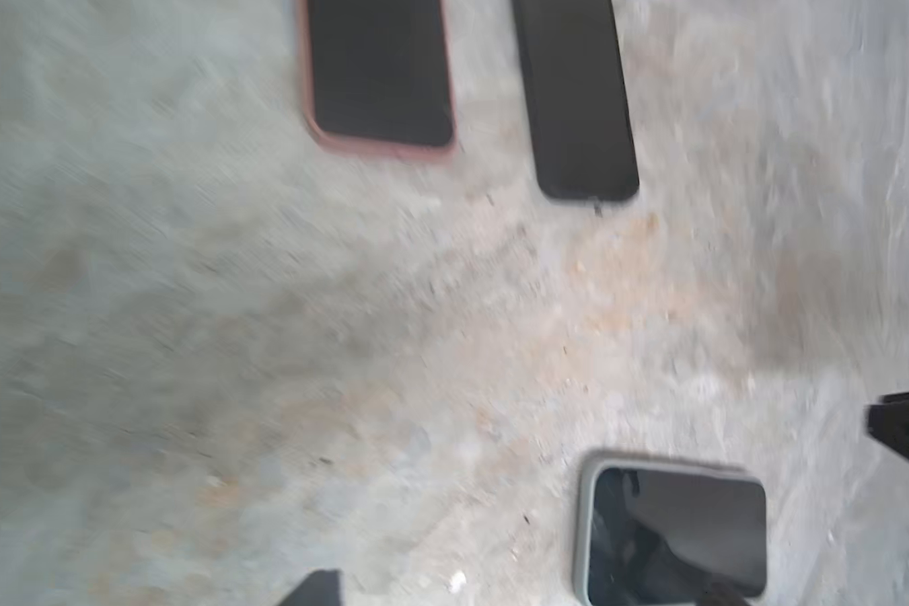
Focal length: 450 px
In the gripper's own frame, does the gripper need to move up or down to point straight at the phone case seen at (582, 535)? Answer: down
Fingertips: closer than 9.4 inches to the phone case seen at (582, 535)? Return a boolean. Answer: true
